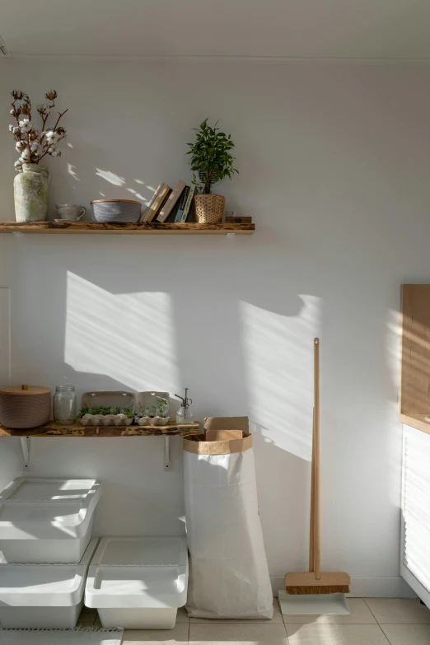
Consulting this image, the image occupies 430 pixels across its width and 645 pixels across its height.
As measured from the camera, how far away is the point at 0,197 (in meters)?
2.79

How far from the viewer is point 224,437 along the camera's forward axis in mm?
2682

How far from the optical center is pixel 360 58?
2.79 m

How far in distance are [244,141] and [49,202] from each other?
96 centimetres

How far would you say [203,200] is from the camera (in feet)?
8.64

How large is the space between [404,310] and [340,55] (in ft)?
4.01

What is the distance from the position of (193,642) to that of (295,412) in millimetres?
1074

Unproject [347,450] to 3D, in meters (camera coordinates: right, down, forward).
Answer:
(0.63, 0.61, 2.85)

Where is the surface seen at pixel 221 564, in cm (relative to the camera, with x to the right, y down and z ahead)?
(3, 104, 255)

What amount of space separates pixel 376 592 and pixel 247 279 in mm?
1613

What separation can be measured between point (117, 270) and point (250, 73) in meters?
1.12

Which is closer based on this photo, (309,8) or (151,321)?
(309,8)

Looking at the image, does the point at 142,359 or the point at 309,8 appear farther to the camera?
the point at 142,359

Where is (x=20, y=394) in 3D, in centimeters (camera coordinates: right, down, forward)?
(-83, 31, 253)

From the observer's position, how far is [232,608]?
8.46 feet

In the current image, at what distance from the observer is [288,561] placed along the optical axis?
2.83 metres

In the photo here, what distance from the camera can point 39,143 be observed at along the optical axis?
2740 millimetres

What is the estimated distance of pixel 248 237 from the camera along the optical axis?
111 inches

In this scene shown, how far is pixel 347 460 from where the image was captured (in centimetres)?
284

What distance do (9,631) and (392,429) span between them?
6.27 ft
